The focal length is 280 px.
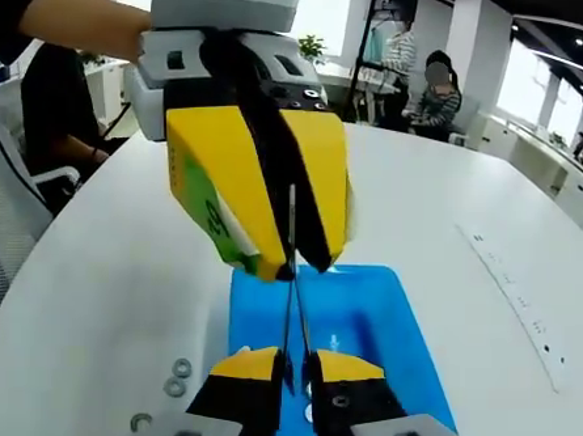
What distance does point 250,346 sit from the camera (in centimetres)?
18.9

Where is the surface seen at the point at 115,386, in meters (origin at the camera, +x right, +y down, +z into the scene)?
(-0.126, 0.118, 0.139)

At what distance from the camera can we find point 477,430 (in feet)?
0.43

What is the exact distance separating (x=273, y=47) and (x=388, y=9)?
1.91 m

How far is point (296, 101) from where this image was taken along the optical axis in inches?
3.42

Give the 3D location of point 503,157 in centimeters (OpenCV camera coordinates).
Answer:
(229.7, -67.7, 230.7)

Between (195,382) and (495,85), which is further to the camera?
(495,85)

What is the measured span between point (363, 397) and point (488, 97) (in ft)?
15.20

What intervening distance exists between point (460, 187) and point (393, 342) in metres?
0.44

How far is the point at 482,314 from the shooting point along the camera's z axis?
0.23 m

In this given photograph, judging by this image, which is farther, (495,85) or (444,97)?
(495,85)

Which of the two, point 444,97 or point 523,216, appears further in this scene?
point 444,97

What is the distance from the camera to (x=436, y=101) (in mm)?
1768

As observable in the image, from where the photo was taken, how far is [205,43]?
107mm

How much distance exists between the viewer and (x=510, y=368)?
0.17 metres

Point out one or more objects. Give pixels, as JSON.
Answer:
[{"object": "nearly closed tweezers", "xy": [287, 313]}]

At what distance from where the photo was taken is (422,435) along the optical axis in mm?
47
